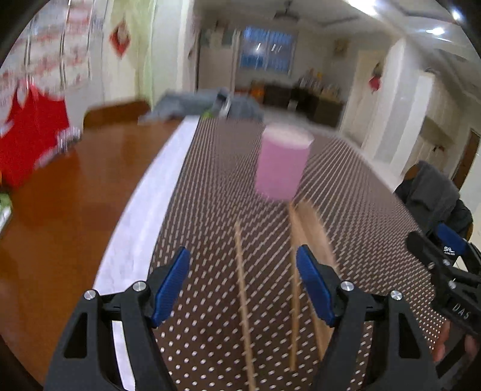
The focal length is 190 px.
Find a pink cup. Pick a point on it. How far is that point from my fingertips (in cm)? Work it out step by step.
Where the fingertips would meet: at (241, 249), depth: about 13.1 cm
Pink cup: at (282, 164), depth: about 26.9 cm
Forward = object depth - fingertip depth = 26.9 - 13.1 = 13.8 cm
Right of the fingertips: about 6.1 cm
Down from the fingertips: about -9.1 cm
Straight-line distance = sqrt(forward^2 + right^2 + down^2) = sqrt(13.8^2 + 6.1^2 + (-9.1)^2) = 17.6 cm
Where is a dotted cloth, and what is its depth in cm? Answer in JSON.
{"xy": [360, 210], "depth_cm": 32.7}
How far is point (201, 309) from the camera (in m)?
0.169
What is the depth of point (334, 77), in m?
3.135
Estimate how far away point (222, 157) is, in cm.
41.7
